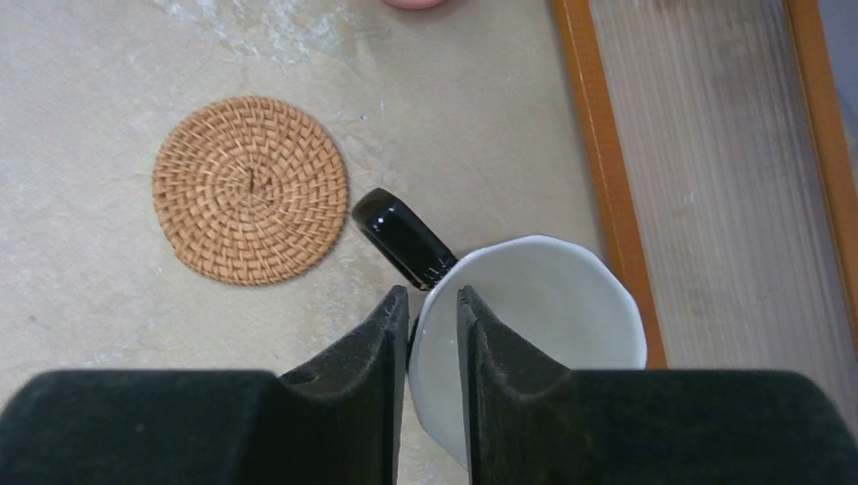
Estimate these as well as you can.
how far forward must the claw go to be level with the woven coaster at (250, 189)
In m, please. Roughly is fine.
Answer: 0.09 m
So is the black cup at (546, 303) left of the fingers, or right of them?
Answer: right
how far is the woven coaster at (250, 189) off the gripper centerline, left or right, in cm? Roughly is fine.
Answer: 10 cm to the left
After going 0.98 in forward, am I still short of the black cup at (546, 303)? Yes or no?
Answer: no
